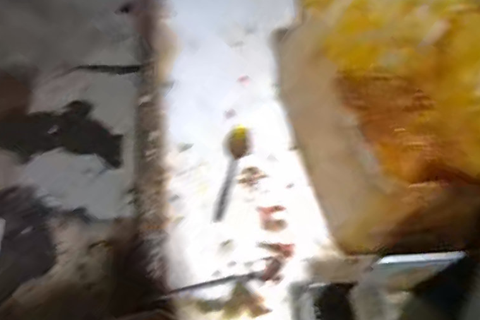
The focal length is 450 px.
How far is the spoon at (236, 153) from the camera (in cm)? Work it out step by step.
Edge pixels: (236, 125), (221, 220)
Real size across the line of sight ≈ 14.4 cm
Apparent size = √((236 - 221)² + (220 - 125)²) = 96 px
Distance from the camera = focal length × real size / apparent size = 450 × 14.4 / 96 = 67.5 cm
